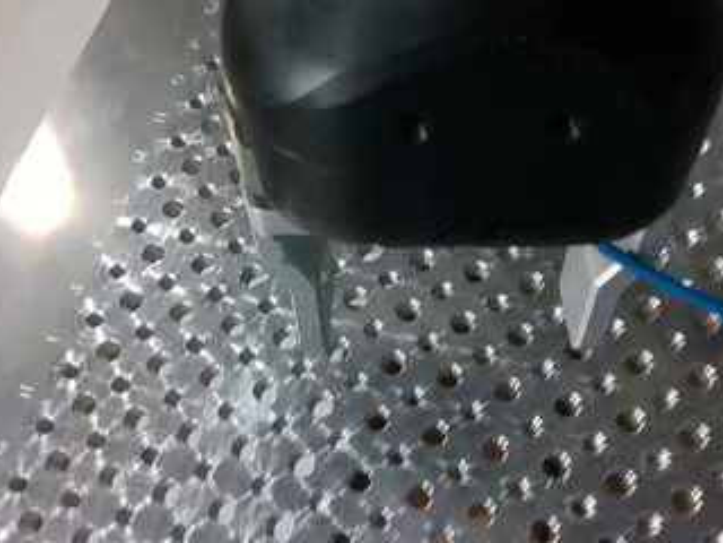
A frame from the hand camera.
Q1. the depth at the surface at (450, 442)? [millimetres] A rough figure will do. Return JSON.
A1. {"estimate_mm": 223}

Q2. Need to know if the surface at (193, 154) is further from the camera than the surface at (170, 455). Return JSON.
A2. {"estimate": true}

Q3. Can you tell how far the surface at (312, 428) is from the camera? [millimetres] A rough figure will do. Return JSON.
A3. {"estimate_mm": 231}

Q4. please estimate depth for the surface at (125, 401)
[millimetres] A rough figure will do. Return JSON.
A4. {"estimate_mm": 243}

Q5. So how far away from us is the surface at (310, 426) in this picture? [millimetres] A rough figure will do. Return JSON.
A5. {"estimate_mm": 231}

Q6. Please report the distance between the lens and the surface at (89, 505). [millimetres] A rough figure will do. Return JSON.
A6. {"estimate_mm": 229}

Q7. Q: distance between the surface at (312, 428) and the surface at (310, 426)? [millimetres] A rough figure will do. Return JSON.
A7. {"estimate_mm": 1}

